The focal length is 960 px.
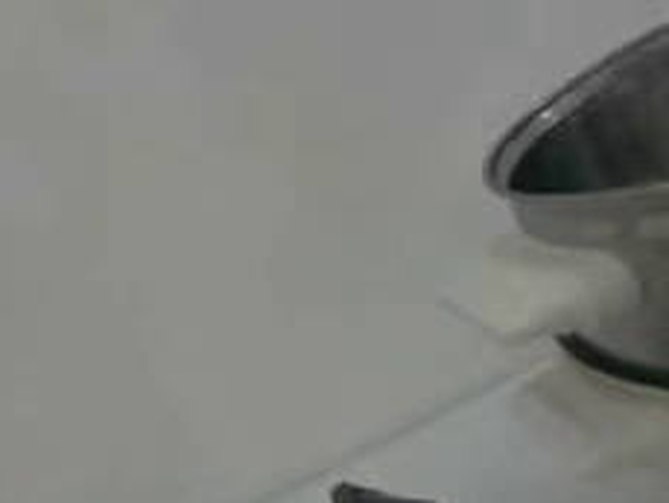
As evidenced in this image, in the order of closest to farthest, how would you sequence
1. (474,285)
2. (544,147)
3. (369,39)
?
1. (474,285)
2. (544,147)
3. (369,39)

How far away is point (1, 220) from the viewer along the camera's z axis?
2.167 feet

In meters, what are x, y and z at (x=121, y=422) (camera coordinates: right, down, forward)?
(-0.159, 0.129, 0.708)

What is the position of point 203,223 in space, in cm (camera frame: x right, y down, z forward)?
(-9.5, -2.0, 69.1)

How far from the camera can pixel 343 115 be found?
0.696m

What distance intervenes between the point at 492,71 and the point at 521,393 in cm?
32.6

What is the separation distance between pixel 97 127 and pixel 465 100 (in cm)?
25.9

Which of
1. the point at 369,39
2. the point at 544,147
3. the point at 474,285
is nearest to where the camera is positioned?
the point at 474,285

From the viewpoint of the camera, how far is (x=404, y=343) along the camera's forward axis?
2.423ft

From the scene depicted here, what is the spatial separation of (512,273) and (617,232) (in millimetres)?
51

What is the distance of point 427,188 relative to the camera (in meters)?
0.718

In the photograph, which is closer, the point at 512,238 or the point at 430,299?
the point at 512,238

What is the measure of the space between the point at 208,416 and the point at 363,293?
5.77 inches

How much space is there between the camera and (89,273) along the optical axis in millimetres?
681

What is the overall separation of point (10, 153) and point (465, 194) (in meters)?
0.327

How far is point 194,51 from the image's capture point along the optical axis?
66.6cm

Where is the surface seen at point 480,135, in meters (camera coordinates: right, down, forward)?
(0.098, -0.081, 0.718)

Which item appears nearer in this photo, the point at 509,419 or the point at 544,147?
the point at 544,147

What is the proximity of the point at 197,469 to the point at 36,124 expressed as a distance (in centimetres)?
28.6

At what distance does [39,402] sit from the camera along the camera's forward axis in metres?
0.692

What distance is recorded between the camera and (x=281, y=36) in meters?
0.677

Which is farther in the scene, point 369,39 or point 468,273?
point 369,39

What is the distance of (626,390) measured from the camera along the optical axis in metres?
0.383
